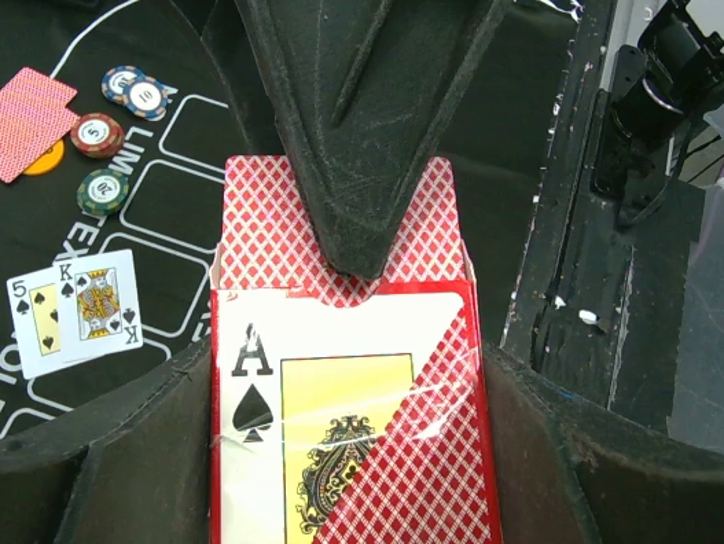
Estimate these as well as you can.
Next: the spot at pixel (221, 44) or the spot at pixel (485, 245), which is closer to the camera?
The spot at pixel (221, 44).

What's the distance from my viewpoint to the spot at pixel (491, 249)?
49.7 cm.

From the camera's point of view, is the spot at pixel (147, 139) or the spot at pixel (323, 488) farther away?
The spot at pixel (147, 139).

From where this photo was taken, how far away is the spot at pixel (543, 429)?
8.9 cm.

